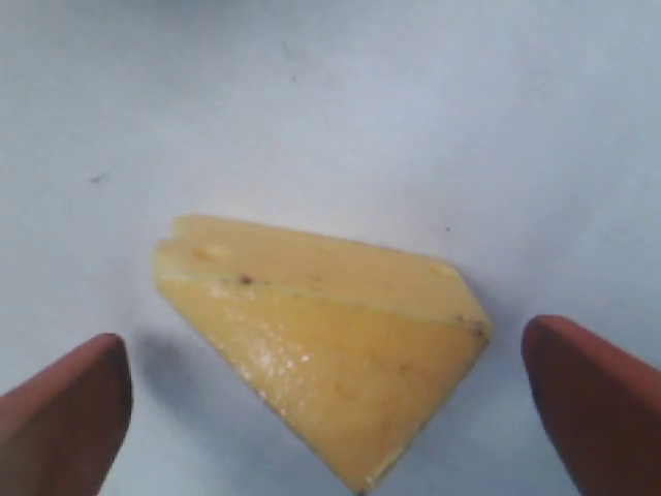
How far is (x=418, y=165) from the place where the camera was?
125 millimetres

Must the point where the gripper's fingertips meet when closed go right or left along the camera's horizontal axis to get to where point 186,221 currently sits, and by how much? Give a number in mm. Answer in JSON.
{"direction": "left", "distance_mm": 35}

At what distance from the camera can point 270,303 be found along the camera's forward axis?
0.094m

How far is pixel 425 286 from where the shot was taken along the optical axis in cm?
11.1

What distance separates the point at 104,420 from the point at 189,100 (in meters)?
0.071

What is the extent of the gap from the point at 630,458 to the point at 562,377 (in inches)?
0.88

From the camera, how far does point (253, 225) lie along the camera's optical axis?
124mm

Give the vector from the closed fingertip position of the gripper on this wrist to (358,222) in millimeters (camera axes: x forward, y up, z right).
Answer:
(8, 34, 6)

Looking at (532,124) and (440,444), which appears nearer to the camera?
(532,124)

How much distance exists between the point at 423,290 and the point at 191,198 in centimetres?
5.9

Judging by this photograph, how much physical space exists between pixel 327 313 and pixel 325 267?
0.016m

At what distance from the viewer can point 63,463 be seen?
3.66 inches

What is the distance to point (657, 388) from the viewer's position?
0.085 meters

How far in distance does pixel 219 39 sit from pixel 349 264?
2.24 inches

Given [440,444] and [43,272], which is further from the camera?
[440,444]

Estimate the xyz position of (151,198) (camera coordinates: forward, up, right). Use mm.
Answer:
(122, 6, -42)

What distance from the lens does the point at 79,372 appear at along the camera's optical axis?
0.098m

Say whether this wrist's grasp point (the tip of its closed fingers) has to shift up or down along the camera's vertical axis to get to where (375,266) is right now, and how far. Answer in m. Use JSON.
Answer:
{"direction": "up", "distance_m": 0.024}

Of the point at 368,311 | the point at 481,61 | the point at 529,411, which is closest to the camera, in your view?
the point at 368,311

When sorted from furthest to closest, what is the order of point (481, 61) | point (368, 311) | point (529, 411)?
point (529, 411), point (481, 61), point (368, 311)

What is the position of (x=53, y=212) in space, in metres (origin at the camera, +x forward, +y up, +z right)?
(0.121, 0.003, -0.065)

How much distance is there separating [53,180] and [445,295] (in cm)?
9.2

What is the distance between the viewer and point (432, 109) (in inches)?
4.76

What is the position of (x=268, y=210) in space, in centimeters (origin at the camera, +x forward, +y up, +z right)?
(12.5, 0.4, -1.5)

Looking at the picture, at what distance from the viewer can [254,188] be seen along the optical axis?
0.404ft

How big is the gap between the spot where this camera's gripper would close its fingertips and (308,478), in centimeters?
5.4
